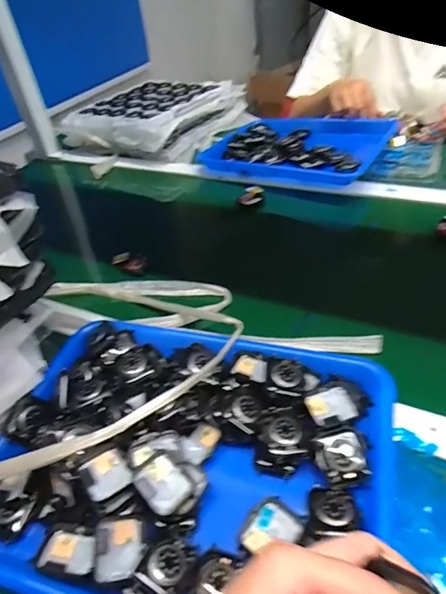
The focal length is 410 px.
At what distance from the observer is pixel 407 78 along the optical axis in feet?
3.007

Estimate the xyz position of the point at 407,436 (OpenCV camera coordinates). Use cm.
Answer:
(16.0, 12.1, 35.8)

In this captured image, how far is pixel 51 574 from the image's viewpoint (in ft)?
0.950

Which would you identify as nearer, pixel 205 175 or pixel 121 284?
pixel 121 284

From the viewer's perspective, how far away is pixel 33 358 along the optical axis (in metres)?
0.392

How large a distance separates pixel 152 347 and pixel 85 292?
17.7 cm

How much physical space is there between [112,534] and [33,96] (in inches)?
33.56

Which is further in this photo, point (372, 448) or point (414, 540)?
point (372, 448)

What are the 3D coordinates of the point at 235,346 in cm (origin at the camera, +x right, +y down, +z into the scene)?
(1.3, 4.9, 41.5)

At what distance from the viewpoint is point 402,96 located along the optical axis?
942 mm

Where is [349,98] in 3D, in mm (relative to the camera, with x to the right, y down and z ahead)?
(240, -377, 785)

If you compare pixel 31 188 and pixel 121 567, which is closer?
pixel 121 567

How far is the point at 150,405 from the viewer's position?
34.9 centimetres

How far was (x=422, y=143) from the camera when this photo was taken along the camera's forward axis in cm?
78.6

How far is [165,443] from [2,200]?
0.791 feet

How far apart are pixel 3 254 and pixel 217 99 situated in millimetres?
769

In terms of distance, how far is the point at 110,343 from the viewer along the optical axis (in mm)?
429

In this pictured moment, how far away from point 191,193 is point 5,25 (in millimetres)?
453

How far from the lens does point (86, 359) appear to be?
1.412 feet

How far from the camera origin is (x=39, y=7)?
1225mm

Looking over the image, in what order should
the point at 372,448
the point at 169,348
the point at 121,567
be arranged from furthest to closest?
the point at 169,348
the point at 372,448
the point at 121,567

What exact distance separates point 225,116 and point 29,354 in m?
0.750

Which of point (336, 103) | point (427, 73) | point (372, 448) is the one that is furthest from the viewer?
point (427, 73)
